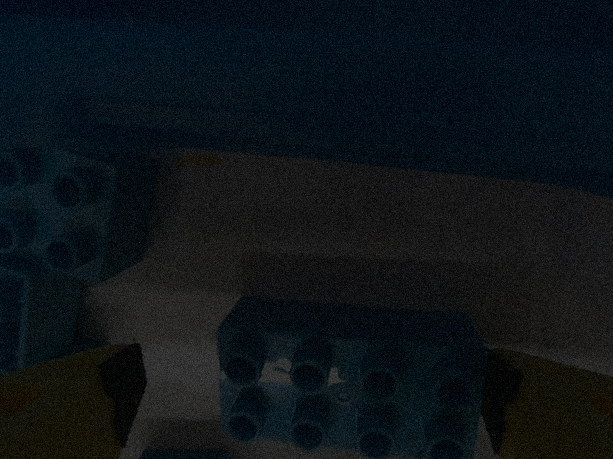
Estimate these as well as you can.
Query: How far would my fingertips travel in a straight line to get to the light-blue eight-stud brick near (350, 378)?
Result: 1.0 cm.
